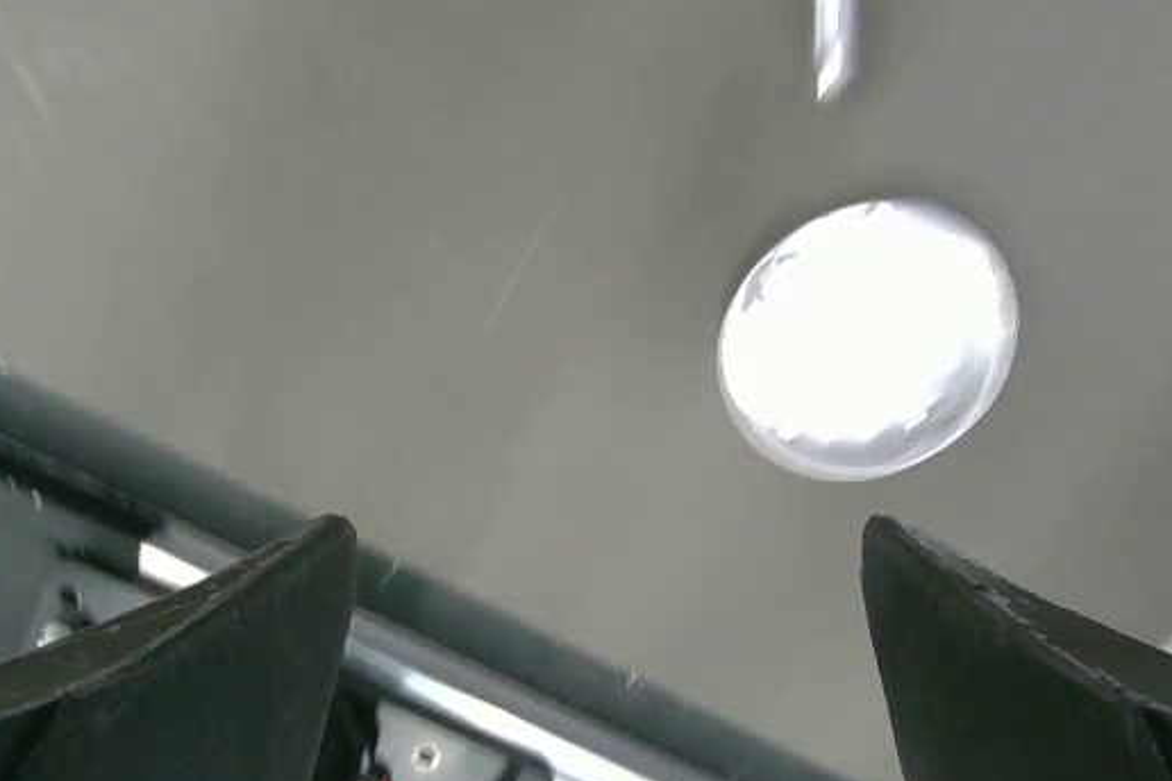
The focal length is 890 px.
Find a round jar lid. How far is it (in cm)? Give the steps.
Pixel: (868, 339)
Edge pixels: (739, 426), (1000, 252)
Size in the image = sqrt((1000 - 739)^2 + (426 - 252)^2) = 314 px
Actual size ≈ 9.6 cm
Depth = focal length * actual size / size in the image = 890 * 9.6 / 314 = 27.2 cm
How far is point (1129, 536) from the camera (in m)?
0.305
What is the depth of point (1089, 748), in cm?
7.8
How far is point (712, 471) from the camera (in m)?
0.301
